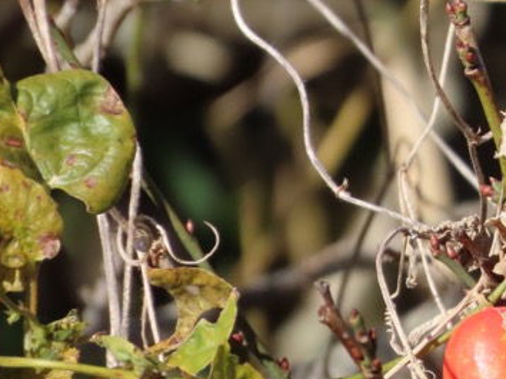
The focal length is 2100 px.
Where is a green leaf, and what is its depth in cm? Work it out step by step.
Location: (77, 135)
Edges: (45, 75), (113, 202)
Span in the image = √((113 - 45)² + (202 - 75)²) = 144 px
True span ≈ 4.3 cm
Distance = focal length × true span / span in the image = 2100 × 4.3 / 144 = 62.7 cm
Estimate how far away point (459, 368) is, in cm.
60.0
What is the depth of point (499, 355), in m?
0.59
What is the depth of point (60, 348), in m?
0.61
